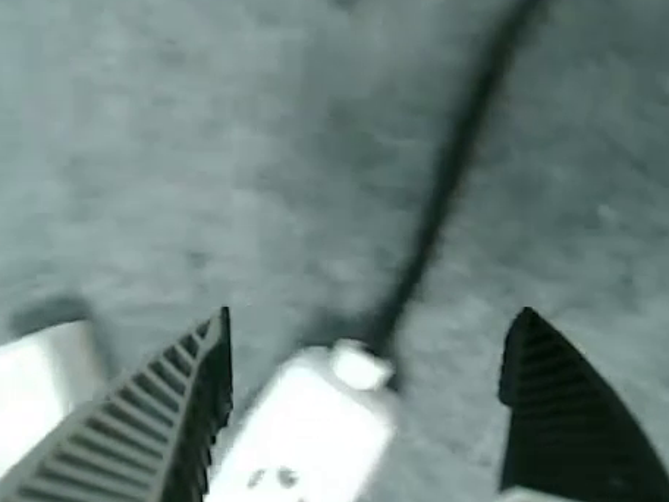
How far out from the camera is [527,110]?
0.15 metres

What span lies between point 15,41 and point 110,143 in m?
0.04

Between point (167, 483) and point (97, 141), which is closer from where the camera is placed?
point (167, 483)

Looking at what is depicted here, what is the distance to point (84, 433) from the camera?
0.09 meters

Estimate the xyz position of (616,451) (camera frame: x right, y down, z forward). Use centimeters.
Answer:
(3.7, 2.6, 9.1)

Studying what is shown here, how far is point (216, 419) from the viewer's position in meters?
0.12

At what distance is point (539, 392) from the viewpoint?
10.4 cm

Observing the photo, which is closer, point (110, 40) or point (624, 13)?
point (624, 13)

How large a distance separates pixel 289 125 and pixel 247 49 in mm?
22

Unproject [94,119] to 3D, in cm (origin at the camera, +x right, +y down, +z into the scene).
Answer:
(-6.7, -3.6, 17.9)

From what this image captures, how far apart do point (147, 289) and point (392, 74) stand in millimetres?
90

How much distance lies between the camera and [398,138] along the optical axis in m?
0.16

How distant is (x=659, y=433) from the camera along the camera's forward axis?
0.526ft

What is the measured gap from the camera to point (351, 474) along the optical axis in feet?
0.54

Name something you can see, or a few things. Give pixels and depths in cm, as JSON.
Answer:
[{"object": "outlet socket", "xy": [295, 455], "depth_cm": 16.7}]

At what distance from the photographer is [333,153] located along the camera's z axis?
166mm

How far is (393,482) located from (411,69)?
0.350 ft

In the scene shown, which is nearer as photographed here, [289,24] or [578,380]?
[578,380]
